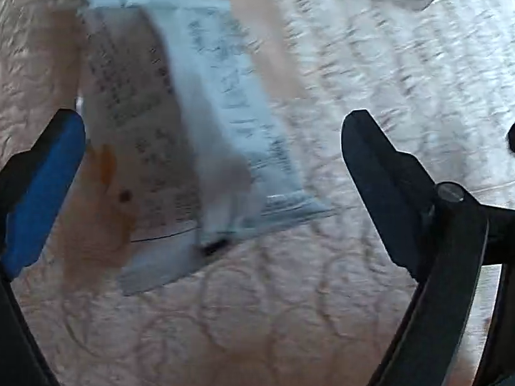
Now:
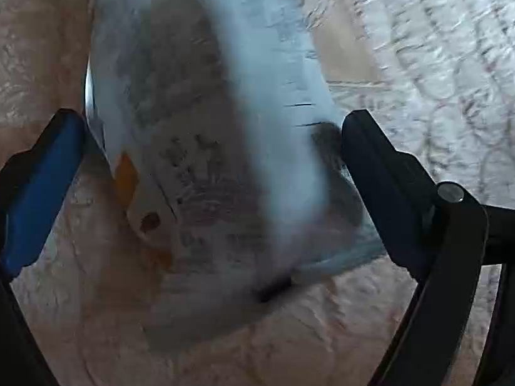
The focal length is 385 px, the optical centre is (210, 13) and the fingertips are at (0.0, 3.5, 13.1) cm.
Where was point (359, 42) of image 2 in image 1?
[290, 66]
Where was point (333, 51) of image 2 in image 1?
[269, 73]
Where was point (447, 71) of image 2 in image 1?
[366, 93]
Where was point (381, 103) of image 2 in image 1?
[306, 114]
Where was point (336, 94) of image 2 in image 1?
[270, 105]
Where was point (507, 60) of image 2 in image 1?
[425, 86]
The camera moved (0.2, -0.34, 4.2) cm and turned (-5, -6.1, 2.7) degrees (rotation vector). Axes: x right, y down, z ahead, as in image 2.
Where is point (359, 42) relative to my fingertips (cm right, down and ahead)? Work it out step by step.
Match in image 1: (290, 66)
Lens distortion: too large to triangulate
Depth by eye ≈ 15.0 cm
Right of the camera ≈ 6.2 cm
Down from the camera ≈ 1.2 cm
From the fingertips = (right, down, depth) - fingertips = (6.2, 1.2, 15.0) - (0.0, 3.5, 13.1) = (6.2, -2.3, 1.9) cm
Is that point where the fingertips would close? no
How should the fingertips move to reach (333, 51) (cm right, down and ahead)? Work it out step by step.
Match in image 1: (269, 73)
Lens distortion: too large to triangulate
Depth by eye ≈ 14.6 cm
Right of the camera ≈ 4.9 cm
Down from the camera ≈ 1.5 cm
From the fingertips = (right, down, depth) - fingertips = (4.9, 1.5, 14.6) - (0.0, 3.5, 13.1) = (4.9, -2.0, 1.5) cm
Is that point where the fingertips would close? no
